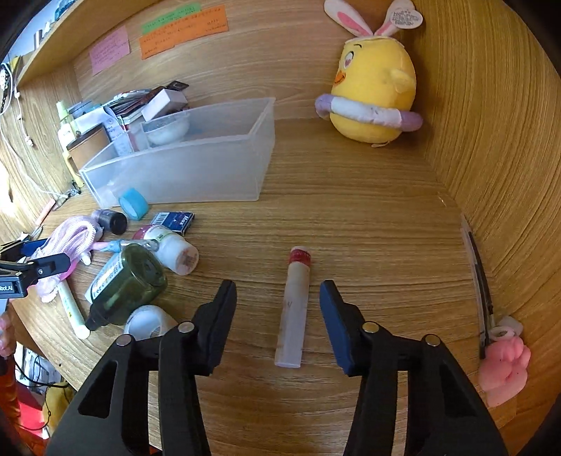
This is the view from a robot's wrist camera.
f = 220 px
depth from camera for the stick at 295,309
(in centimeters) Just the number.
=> 12.6
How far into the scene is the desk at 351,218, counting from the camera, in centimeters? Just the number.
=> 18.9
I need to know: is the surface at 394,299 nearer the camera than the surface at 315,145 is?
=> Yes
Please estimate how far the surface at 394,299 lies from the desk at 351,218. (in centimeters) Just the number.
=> 8.6
